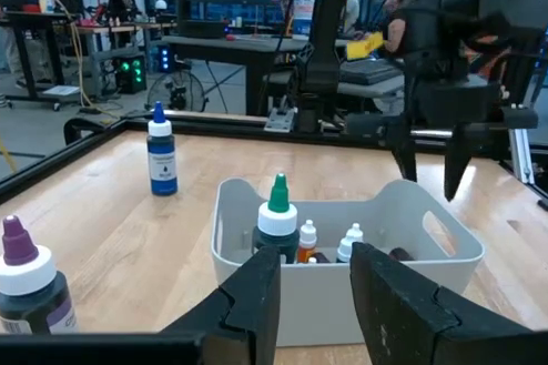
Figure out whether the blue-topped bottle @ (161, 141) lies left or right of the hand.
left
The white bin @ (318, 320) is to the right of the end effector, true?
Yes
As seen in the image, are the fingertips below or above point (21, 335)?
Above
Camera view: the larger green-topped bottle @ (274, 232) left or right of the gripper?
left
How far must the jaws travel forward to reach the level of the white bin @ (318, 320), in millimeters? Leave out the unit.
105
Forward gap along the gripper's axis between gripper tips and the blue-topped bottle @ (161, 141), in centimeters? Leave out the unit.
32.9
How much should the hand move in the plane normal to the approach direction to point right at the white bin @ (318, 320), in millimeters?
right by 17, then down by 113
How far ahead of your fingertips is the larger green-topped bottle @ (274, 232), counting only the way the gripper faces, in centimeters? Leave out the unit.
11.4
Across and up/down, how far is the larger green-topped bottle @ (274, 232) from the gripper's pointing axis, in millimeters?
left by 14, then down by 50
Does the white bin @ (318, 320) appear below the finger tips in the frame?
Yes
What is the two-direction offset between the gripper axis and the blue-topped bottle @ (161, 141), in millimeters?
left by 153, then down by 37
